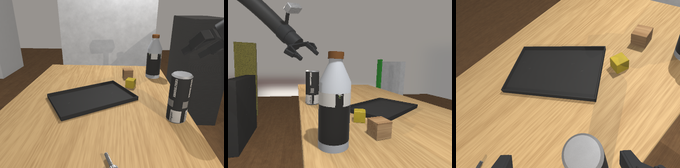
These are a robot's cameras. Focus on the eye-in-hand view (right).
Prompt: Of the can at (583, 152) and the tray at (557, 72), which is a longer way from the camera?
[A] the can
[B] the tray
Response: [B]

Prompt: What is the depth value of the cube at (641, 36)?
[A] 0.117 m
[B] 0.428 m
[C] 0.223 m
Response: [B]

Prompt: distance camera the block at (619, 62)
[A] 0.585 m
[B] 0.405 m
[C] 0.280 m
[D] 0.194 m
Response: [B]

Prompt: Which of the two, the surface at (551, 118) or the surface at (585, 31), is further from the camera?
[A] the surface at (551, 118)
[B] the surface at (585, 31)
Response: [B]

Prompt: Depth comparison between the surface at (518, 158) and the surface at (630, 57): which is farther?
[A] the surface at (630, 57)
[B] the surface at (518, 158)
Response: [A]

